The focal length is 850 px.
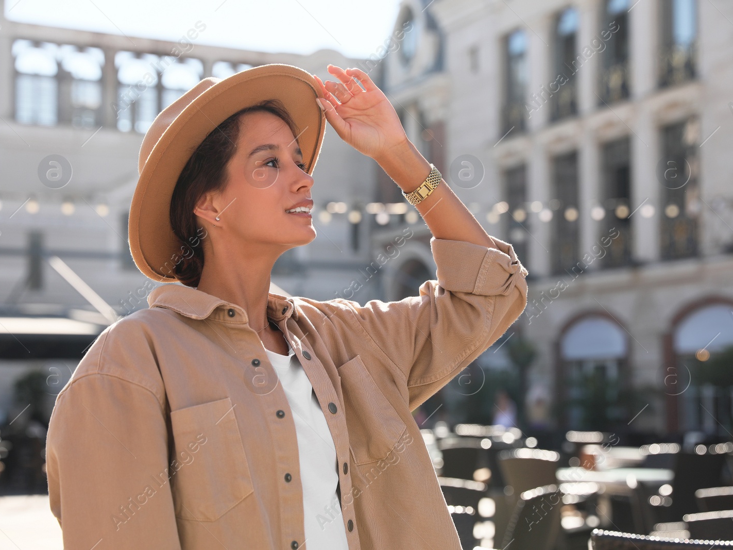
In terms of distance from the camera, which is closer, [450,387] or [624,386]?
[624,386]

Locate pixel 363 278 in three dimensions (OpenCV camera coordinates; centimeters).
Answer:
(-9, 10, 2366)

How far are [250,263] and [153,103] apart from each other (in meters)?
22.7

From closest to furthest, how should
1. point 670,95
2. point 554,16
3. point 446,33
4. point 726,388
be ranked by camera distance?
1. point 726,388
2. point 670,95
3. point 554,16
4. point 446,33

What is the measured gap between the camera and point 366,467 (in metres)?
1.60

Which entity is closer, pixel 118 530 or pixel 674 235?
pixel 118 530

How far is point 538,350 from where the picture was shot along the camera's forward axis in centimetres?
1774

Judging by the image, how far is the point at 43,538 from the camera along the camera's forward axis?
686 centimetres

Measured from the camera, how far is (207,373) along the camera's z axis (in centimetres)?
142

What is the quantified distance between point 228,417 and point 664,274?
15.2 meters

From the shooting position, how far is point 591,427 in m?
14.8

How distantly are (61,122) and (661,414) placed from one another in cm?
1726

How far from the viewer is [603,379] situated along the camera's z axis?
49.1 feet

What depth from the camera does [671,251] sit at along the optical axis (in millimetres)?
15406

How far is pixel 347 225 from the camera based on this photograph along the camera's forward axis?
24514 mm

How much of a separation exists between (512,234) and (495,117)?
2824mm

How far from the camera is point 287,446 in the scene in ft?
4.72

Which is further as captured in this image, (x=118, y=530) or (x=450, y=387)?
(x=450, y=387)

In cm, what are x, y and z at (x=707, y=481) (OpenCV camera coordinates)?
(250, 151, 623)

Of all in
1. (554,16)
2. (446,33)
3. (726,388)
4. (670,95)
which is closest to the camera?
(726,388)

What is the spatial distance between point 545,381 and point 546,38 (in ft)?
23.8

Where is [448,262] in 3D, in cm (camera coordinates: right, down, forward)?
(17, -3, 181)

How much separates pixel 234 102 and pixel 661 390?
14598 millimetres
